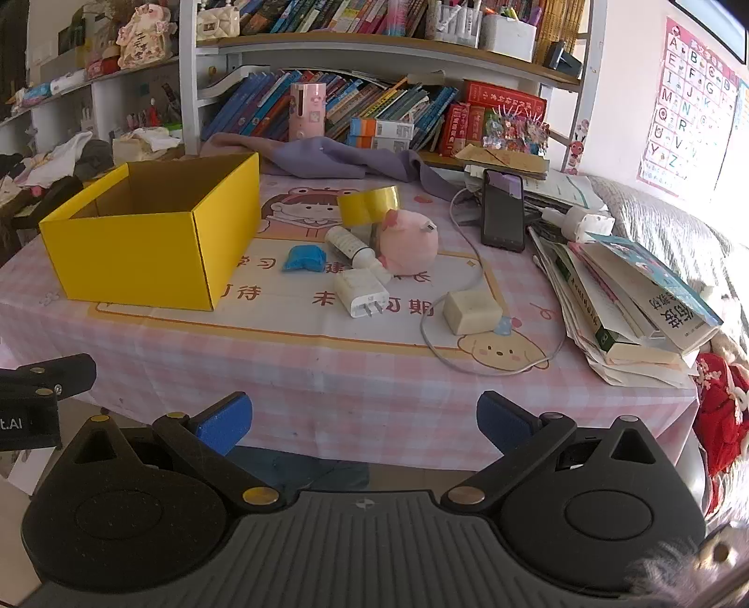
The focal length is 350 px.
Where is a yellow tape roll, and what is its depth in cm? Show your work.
Pixel: (369, 205)
Opposite edges: (340, 213), (399, 202)
Size in pixels = sqrt((399 - 340)**2 + (213 - 202)**2) = 60 px
True size ~ 8.0 cm
Distance from the camera = focal length * true size / size in pixels = 350 * 8.0 / 60 = 46.7 cm
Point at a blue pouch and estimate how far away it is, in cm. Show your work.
Pixel: (303, 258)
Opposite edges: (286, 258), (326, 258)
Size in pixels = 326 - 286 = 40 px
True size ~ 5.0 cm
Distance from the camera = focal length * true size / size in pixels = 350 * 5.0 / 40 = 43.8 cm
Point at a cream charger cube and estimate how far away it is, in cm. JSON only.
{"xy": [472, 312], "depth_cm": 34.2}
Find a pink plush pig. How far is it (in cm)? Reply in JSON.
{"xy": [408, 241], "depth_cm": 39.6}
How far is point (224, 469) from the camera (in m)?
0.06
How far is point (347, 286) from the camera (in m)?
0.36
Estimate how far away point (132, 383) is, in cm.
35.9
